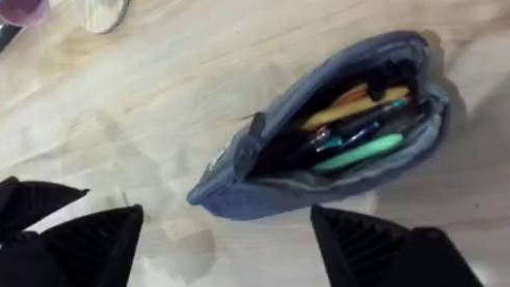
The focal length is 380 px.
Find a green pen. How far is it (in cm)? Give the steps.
Location: (367, 153)
Edges: (313, 170), (403, 136)
Size in pixels = √((403 - 313)² + (170 - 136)²) = 96 px
Actual size ≈ 7.0 cm
Depth = focal length · actual size / size in pixels = 380 · 7.0 / 96 = 27.7 cm
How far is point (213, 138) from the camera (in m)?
0.41
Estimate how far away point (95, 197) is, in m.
0.54
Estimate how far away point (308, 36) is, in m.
0.34
